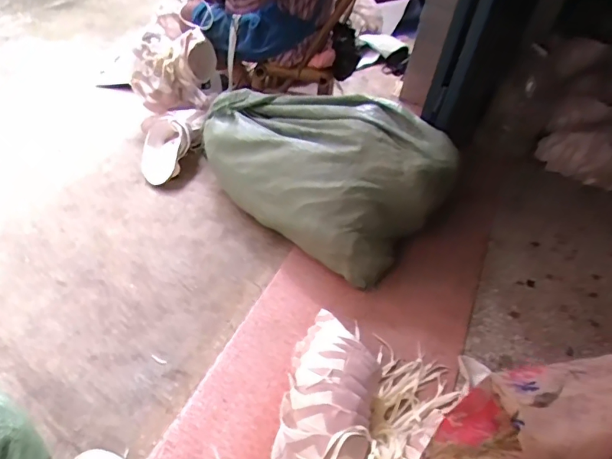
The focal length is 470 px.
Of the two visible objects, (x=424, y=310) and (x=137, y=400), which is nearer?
(x=137, y=400)

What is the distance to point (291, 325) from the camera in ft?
3.747

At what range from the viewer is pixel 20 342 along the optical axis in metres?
1.077

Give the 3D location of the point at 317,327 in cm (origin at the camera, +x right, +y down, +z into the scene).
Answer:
(2.6, 21.2, 102.8)

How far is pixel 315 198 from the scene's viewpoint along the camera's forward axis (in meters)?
1.184

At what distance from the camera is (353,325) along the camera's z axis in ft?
3.788

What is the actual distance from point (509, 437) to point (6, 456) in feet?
2.446

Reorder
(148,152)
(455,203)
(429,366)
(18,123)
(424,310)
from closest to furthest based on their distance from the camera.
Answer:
(429,366)
(424,310)
(455,203)
(148,152)
(18,123)

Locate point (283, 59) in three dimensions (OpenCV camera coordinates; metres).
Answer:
(-0.081, -0.617, 1.713)

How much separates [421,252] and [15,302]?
107.3 centimetres

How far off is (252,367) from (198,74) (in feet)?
3.434

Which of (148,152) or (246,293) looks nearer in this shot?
(246,293)

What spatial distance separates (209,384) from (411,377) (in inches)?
17.74

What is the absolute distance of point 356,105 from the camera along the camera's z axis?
126.3cm

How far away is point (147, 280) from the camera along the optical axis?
123.1cm

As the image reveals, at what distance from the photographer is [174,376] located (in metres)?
1.031

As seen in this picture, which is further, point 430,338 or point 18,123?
point 18,123

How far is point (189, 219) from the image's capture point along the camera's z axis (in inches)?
57.71

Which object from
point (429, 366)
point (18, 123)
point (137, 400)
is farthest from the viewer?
point (18, 123)

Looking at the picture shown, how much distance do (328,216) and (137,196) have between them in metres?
0.686

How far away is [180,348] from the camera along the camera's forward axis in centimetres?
109.6

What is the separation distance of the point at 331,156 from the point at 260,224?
0.354m

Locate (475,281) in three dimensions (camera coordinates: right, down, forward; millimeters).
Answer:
(481, 148, 1343)
